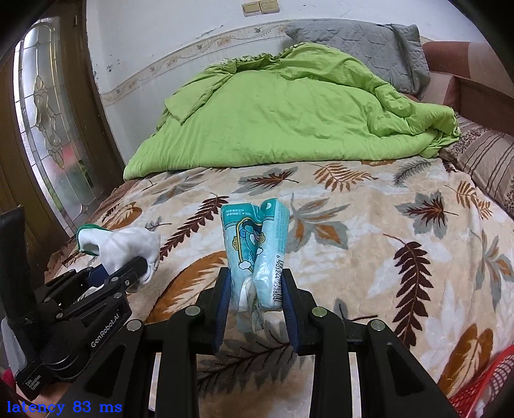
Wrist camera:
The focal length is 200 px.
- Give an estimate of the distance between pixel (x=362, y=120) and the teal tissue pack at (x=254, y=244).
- 635 mm
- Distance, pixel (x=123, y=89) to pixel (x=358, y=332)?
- 1400 mm
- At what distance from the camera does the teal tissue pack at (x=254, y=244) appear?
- 122 mm
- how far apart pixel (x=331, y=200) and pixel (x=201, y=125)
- 485 mm
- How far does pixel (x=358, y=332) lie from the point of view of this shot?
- 64 mm
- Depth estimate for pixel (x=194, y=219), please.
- 384 mm
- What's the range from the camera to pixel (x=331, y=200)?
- 348 mm
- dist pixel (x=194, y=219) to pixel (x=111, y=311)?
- 300 mm
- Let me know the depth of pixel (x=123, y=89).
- 800 mm
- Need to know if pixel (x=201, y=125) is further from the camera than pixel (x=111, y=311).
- yes
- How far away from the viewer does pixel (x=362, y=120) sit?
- 513 mm
